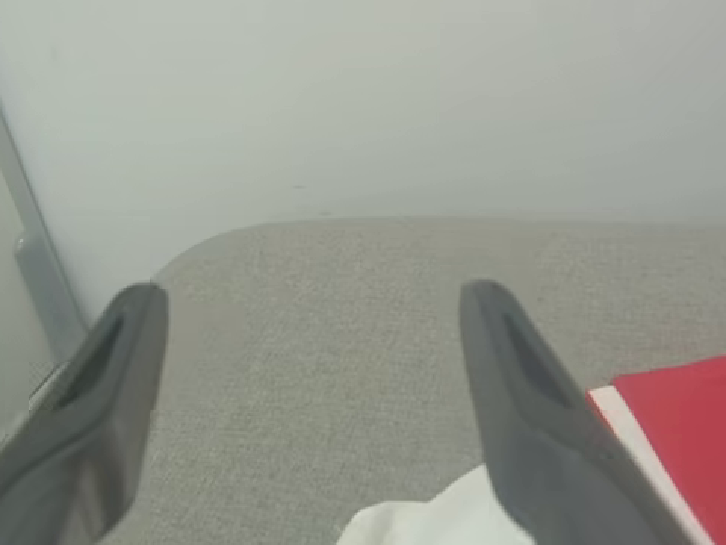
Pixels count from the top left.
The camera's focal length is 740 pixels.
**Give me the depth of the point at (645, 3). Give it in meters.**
around 0.544m

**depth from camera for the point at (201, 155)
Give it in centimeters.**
around 73.9cm

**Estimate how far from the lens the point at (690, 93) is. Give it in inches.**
around 22.4in

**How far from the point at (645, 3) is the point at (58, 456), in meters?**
around 0.569m

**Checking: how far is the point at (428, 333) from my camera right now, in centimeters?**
around 37.2cm

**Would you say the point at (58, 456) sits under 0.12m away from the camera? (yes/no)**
yes

